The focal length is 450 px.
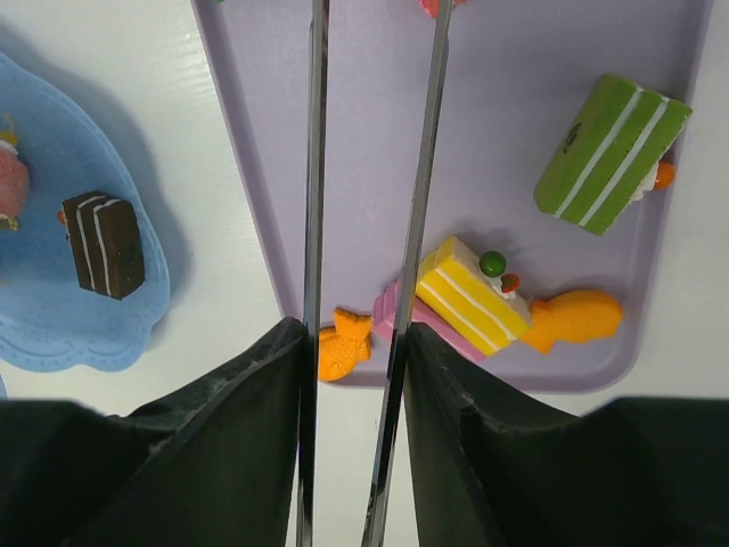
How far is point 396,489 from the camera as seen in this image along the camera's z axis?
1.315 ft

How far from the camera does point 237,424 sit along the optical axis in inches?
2.73

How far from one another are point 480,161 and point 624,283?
11.1 cm

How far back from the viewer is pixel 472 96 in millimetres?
216

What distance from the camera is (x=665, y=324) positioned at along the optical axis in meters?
0.263

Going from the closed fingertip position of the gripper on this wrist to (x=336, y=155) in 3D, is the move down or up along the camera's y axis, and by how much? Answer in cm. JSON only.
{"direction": "up", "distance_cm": 8.1}

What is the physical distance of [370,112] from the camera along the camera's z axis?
22.9 cm

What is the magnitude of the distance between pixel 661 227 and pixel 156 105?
0.279 metres

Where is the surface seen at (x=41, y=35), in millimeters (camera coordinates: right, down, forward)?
(-175, -128, 242)

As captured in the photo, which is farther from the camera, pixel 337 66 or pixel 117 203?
pixel 117 203

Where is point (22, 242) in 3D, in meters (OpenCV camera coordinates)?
(-0.247, -0.020, 0.322)

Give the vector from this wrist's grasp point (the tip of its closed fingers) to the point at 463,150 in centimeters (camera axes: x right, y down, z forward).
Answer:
(5.5, -8.0, 8.1)

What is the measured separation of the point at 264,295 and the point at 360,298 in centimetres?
6.9

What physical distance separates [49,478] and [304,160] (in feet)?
0.758

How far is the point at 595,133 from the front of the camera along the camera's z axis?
0.193 m

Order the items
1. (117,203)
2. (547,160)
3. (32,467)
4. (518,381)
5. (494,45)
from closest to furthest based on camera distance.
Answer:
(32,467)
(494,45)
(547,160)
(117,203)
(518,381)

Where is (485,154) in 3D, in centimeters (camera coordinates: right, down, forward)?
(6.4, -6.0, 23.0)

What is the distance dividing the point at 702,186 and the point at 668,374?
0.417 feet

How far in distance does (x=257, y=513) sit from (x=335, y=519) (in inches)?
16.50

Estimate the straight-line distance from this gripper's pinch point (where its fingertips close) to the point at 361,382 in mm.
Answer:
184

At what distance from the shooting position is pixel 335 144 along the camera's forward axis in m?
0.241

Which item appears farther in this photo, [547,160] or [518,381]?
[518,381]

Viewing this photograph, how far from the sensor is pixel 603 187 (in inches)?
7.95

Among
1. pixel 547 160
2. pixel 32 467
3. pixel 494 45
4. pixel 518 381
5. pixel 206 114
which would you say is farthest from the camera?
pixel 518 381

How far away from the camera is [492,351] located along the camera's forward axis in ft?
0.849

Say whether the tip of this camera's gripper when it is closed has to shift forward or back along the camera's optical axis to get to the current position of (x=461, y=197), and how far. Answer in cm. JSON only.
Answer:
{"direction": "forward", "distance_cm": 9.5}

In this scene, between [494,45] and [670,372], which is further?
[670,372]
